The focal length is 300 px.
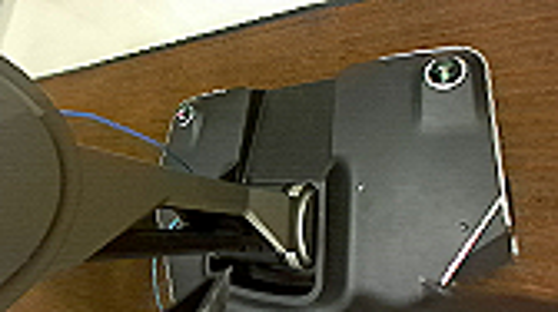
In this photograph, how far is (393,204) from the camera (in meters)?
0.43

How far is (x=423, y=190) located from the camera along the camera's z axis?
0.42 meters

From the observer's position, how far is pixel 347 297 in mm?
420

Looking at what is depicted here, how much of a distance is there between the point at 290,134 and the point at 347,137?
0.14m

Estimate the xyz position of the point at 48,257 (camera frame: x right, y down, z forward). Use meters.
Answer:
(-0.111, 0.049, 0.144)

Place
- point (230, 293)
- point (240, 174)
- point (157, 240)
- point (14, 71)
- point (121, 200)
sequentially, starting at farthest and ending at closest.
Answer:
point (240, 174), point (230, 293), point (157, 240), point (121, 200), point (14, 71)

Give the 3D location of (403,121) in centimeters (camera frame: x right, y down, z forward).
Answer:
(19.4, -5.4, 46.4)

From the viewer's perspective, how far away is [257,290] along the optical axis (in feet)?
1.55

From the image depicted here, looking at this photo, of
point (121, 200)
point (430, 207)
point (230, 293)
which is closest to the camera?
point (121, 200)

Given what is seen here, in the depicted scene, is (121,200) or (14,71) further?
(121,200)

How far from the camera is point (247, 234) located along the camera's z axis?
0.36 meters

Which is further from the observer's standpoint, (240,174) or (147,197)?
(240,174)

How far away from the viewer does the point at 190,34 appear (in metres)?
1.04

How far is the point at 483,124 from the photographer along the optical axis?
414 millimetres

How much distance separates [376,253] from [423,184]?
0.12 m

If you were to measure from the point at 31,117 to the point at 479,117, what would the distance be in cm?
48.5

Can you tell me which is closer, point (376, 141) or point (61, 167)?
point (61, 167)

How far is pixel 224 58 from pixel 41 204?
0.81m

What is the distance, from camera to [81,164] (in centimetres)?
17.5

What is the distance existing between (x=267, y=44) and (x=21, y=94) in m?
0.72

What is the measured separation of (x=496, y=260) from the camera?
42.4 cm

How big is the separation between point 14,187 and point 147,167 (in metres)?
0.10

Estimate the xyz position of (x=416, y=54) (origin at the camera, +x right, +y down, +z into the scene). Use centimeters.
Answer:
(22.4, -16.4, 48.5)
